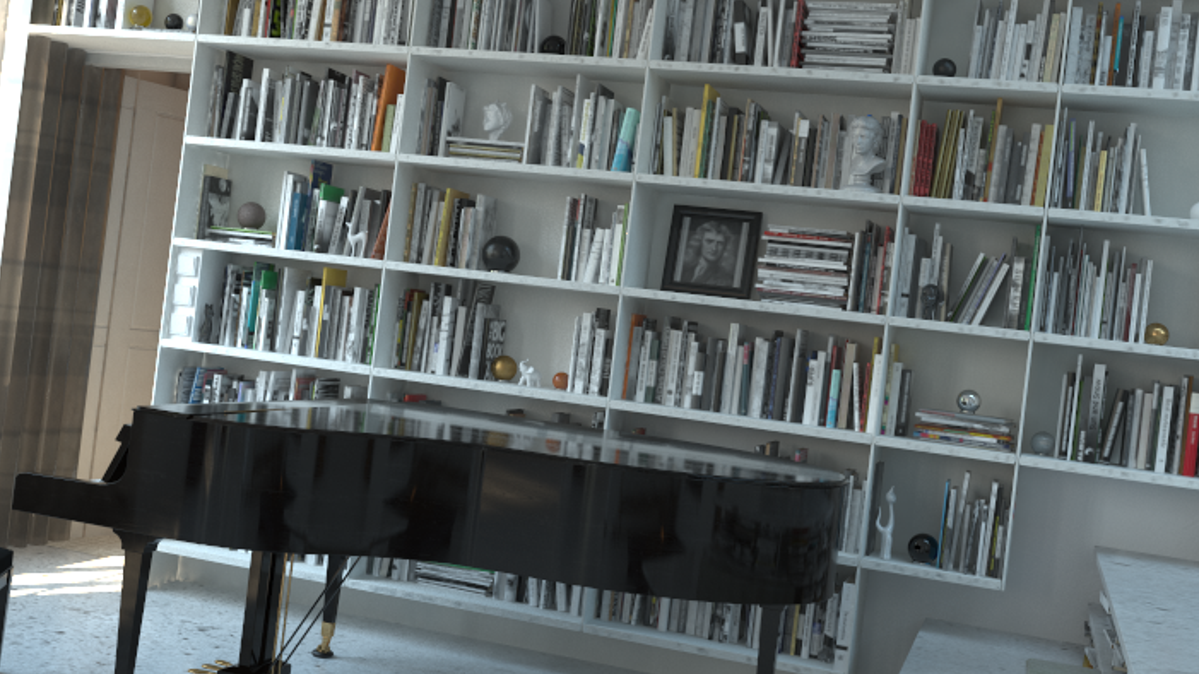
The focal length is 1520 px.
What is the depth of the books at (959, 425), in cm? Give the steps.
Edges: (916, 421), (1014, 429)
Physical size ≈ 30.0 cm
Size in the image = √((1014 - 916)² + (429 - 421)²) = 98 px
Depth = focal length × physical size / size in the image = 1520 × 30.0 / 98 = 465.3 cm
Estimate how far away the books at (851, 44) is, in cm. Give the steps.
Edges: (805, 42), (889, 46)
Physical size ≈ 27.3 cm
Size in the image = √((889 - 805)² + (46 - 42)²) = 84 px
Depth = focal length × physical size / size in the image = 1520 × 27.3 / 84 = 494.0 cm
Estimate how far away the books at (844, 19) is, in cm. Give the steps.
Edges: (806, 20), (890, 19)
Physical size ≈ 26.9 cm
Size in the image = √((890 - 806)² + (20 - 19)²) = 84 px
Depth = focal length × physical size / size in the image = 1520 × 26.9 / 84 = 486.8 cm
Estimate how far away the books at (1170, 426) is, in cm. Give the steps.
Edges: (1172, 386), (1169, 472)
Physical size ≈ 25.6 cm
Size in the image = √((1172 - 1169)² + (472 - 386)²) = 86 px
Depth = focal length × physical size / size in the image = 1520 × 25.6 / 86 = 452.5 cm
